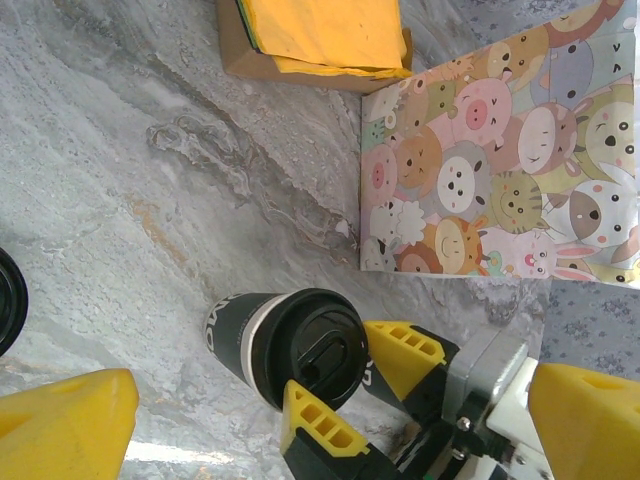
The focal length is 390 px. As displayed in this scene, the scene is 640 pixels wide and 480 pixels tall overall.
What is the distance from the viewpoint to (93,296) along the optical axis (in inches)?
11.60

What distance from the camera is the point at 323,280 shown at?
0.435 metres

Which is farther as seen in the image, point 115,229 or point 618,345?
point 618,345

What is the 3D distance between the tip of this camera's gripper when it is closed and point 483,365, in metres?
0.110

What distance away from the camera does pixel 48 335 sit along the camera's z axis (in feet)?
0.906

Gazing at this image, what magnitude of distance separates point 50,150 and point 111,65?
0.082 meters

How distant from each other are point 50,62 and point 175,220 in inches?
5.59

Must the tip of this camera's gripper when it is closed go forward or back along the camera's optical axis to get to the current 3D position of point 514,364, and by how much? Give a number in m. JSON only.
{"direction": "forward", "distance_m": 0.083}

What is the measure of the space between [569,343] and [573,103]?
717mm

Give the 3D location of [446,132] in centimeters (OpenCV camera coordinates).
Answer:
(11.4, -10.1, 36.7)

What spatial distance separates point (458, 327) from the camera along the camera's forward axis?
0.602 meters

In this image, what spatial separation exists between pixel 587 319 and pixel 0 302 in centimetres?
96.2

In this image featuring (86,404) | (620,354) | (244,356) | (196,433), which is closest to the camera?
(86,404)

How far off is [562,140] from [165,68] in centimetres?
32.1

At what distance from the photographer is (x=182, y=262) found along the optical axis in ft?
1.107

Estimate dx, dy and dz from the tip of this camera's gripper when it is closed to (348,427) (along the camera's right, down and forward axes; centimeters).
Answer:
(1.1, 6.5, 11.6)

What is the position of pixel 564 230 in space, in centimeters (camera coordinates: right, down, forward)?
(18.1, -0.8, 29.4)

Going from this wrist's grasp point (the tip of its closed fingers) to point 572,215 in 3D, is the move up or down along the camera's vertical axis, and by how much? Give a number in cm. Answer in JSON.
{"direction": "up", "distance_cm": 5.4}

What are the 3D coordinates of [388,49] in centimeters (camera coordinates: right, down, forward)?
(6.8, -20.4, 41.8)

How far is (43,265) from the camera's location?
275 mm

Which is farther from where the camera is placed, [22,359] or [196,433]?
[196,433]

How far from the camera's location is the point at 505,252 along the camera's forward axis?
1.087 feet

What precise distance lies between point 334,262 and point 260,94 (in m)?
0.194

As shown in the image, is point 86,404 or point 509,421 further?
point 509,421

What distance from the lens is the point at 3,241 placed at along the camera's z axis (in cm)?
26.1

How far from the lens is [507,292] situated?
0.701 meters

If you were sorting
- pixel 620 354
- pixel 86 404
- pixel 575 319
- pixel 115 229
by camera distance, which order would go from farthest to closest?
1. pixel 575 319
2. pixel 620 354
3. pixel 115 229
4. pixel 86 404
